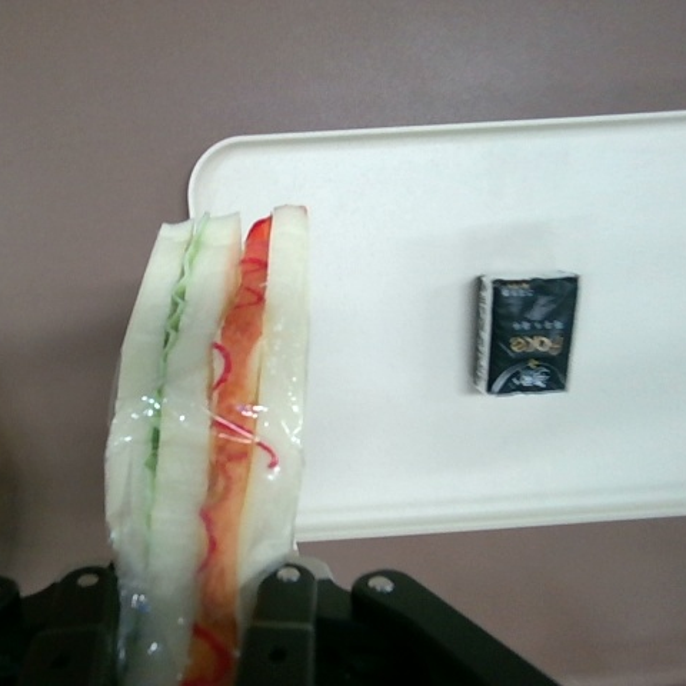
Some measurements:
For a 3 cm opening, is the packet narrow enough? No
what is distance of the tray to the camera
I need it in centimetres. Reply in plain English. Around 38.0 cm.
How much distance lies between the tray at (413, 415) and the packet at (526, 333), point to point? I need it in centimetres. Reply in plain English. Straight line: 9.0 cm.
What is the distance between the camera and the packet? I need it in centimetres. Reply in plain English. Around 34.9 cm.
